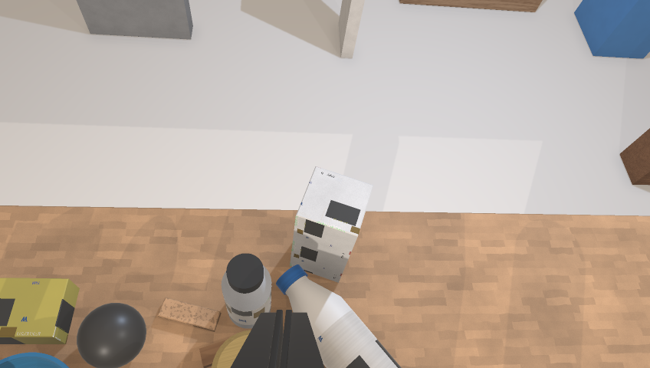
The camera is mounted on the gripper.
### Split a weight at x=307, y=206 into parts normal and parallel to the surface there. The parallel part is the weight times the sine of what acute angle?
0 degrees

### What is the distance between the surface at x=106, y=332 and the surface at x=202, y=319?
89 mm

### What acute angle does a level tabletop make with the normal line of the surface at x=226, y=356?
90 degrees

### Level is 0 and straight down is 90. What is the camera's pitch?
59 degrees

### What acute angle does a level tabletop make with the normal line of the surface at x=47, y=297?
90 degrees

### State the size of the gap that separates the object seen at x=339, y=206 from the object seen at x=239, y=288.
38 mm

